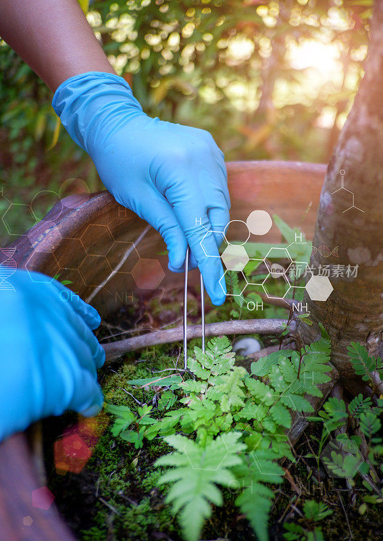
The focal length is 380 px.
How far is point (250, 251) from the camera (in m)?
0.306
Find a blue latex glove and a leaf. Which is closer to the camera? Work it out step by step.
Blue latex glove: pixel (152, 169), depth ≈ 30.5 cm
Leaf: pixel (269, 362), depth ≈ 23.9 cm
Depths: 23.9 < 30.5
Closer to the camera: leaf
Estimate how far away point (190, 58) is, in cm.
44.2
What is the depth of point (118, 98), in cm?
34.2
